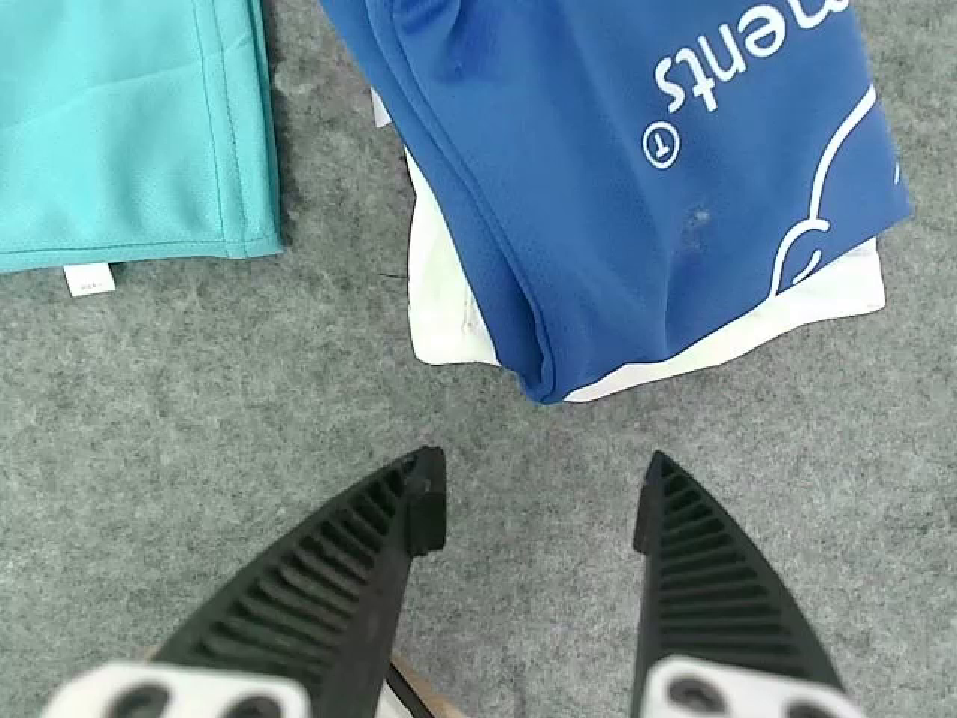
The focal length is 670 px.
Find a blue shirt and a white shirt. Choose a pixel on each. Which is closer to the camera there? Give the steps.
Blue shirt: at (598, 180), depth ~ 17.4 cm
White shirt: at (441, 299), depth ~ 20.0 cm
Depths: 17.4 < 20.0
Closer: blue shirt
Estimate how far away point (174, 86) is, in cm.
22.0
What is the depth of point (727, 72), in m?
0.185
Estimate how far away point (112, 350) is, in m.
0.232
